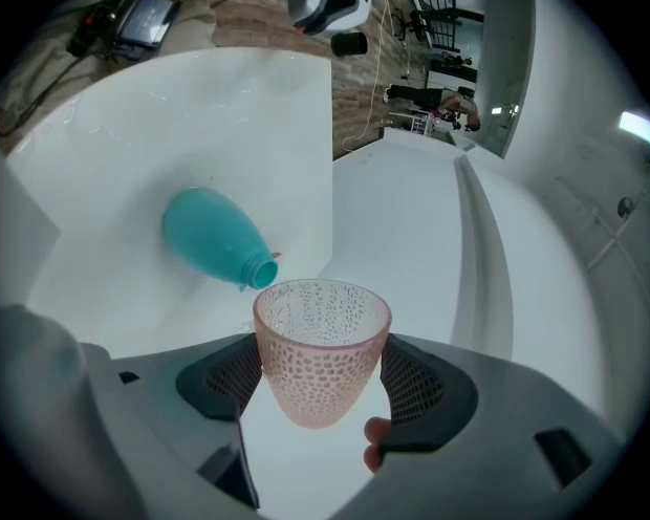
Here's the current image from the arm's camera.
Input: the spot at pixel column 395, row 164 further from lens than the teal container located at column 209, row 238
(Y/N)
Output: Y
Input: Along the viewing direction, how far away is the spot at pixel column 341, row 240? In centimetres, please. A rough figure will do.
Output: approximately 75 cm
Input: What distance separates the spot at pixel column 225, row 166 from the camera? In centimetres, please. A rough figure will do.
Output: approximately 16 cm
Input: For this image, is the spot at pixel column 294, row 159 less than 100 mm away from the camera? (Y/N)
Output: N
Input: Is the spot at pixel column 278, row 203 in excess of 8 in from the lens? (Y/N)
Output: Y
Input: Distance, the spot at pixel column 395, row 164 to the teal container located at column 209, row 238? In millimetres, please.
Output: approximately 1789 mm
